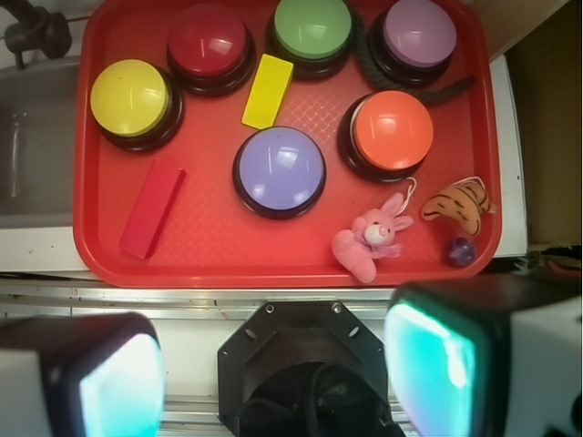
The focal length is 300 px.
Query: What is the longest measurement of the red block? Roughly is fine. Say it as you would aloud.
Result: Ten centimetres
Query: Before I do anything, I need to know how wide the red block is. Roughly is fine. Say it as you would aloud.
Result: Three centimetres
